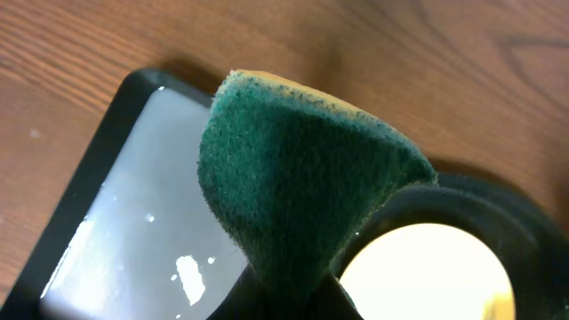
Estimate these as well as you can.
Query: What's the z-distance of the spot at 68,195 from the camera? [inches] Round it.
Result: 10
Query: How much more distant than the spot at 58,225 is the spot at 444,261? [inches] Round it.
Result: 2
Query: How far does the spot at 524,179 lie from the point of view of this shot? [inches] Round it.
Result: 12
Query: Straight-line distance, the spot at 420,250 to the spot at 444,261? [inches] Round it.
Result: 1
